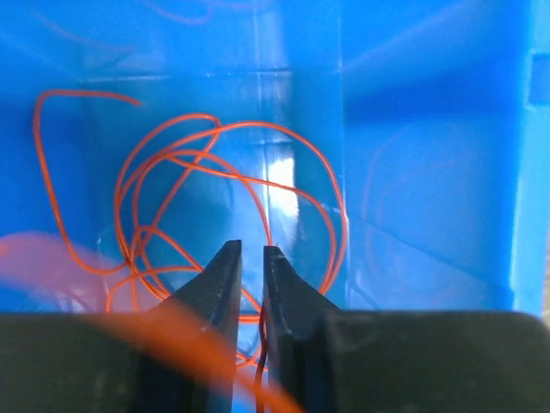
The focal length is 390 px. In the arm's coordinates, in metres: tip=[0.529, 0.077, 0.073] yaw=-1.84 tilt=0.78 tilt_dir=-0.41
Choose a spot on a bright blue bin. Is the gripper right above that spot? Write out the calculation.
Bright blue bin: at (420, 80)
Where the gripper would land: (239, 235)
Error right in the picture ≈ 0.053 m
Error up in the picture ≈ 0.063 m
Picture right, in the arm's axes = (cos(yaw), sin(yaw)) = (cos(-1.84), sin(-1.84)) = (-0.266, -0.964)
Picture up, in the arm's axes = (-sin(yaw), cos(yaw)) = (0.964, -0.266)
Move = error right × picture right + error up × picture up = 0.053 × (-0.266, -0.964) + 0.063 × (0.964, -0.266) = (0.047, -0.068) m
Target = tip + move = (0.529, 0.077) + (0.047, -0.068) = (0.576, 0.009) m
Length of the move = √(0.047² + (-0.068)²) = 0.083 m
Lined up (within 0.02 m)? 0.083 ≥ 0.02, so no
